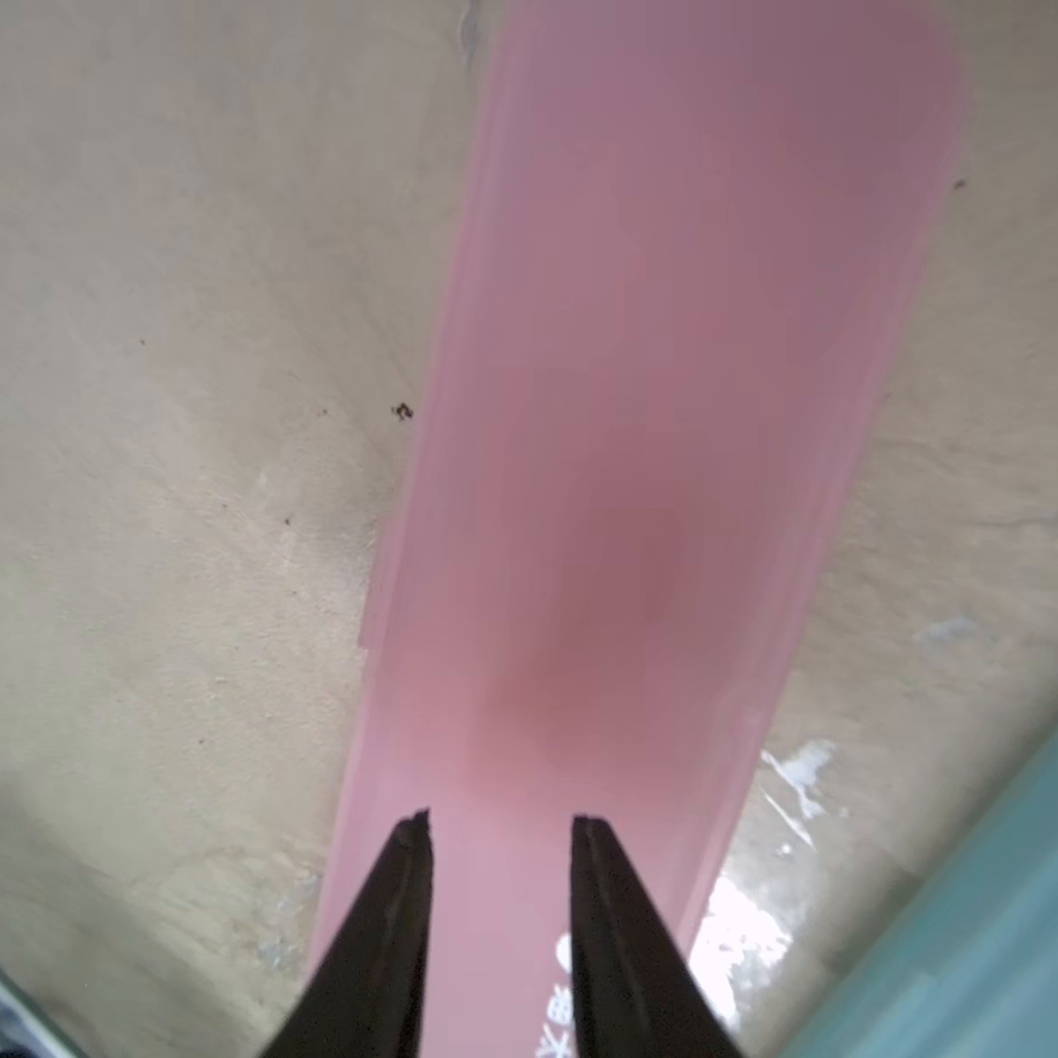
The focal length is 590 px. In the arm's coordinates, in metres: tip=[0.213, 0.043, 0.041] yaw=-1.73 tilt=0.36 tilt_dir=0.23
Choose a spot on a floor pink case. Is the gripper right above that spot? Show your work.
Floor pink case: pixel (718, 148)
Going straight down, the gripper lands at: (527, 739)
Gap right in the image ≈ 0.034 m
Gap up in the image ≈ 0.109 m
Image right, in the arm's axes = (cos(yaw), sin(yaw)) = (cos(-1.73), sin(-1.73)) = (-0.159, -0.987)
Image up, in the arm's axes = (-sin(yaw), cos(yaw)) = (0.987, -0.159)
Move = gap right · image right + gap up · image up = 0.034 · (-0.159, -0.987) + 0.109 · (0.987, -0.159) = (0.102, -0.051) m
Goal = tip + move = (0.213, 0.043) + (0.102, -0.051) = (0.315, -0.008) m
Distance to move = √(0.102² + (-0.051)²) = 0.114 m
Lined up (within 0.02 m)? 0.114 ≥ 0.02, so no
